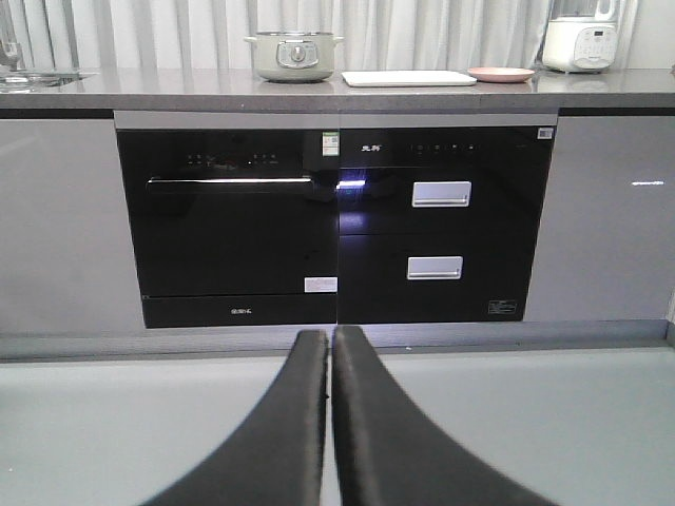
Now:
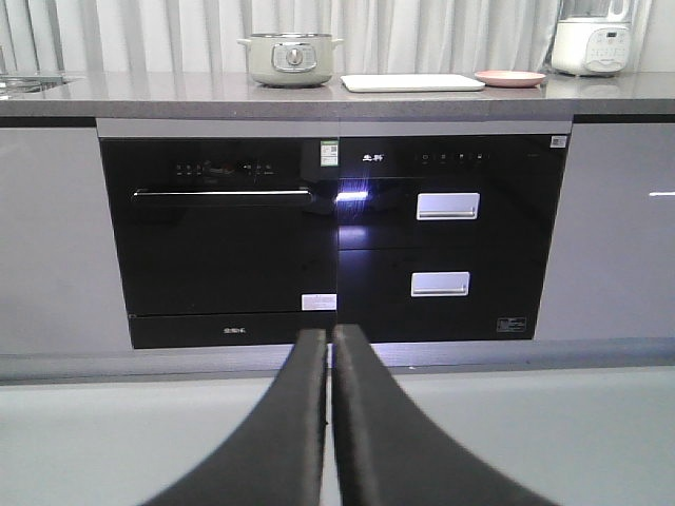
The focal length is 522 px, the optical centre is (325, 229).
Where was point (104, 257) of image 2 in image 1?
[120, 241]
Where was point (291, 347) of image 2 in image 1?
[294, 327]
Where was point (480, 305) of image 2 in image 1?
[472, 288]
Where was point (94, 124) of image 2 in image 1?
[111, 116]
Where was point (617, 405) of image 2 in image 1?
[601, 382]
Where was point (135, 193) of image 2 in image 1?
[149, 180]
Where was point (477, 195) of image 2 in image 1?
[469, 184]
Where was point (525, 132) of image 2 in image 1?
[514, 124]
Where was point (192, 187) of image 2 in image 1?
[202, 175]
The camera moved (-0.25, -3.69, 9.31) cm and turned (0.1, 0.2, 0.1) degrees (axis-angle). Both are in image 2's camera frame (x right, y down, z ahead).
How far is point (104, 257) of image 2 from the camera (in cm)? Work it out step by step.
Same point in image 1: (120, 241)
Lens distortion: small
Without the rotation = (120, 241) rotated by (-0.1, -0.2, -0.1) degrees = (118, 242)
Parallax in y = 242 - 257 = -15 px
Pixels from centre = 242 - 229 = 13 px
Depth = (focal length * move down - pixels from centre * move ahead) / parallax = (522 * (-3.69) - 13 * 9.31) / (-15) = (-1926.18 - 121.03) / (-15) = -2047.21 / (-15) = 136.5 cm
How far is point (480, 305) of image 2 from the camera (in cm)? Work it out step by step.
Same point in image 1: (472, 288)
Lens distortion: small
Without the rotation = (472, 288) rotated by (-0.1, -0.2, -0.1) degrees = (470, 289)
Parallax in y = 289 - 305 = -16 px
Pixels from centre = 289 - 229 = 60 px
Depth = (focal length * move down - pixels from centre * move ahead) / parallax = (522 * (-3.69) - 60 * 9.31) / (-16) = (-1926.18 - 558.6) / (-16) = -2484.78 / (-16) = 155.3 cm
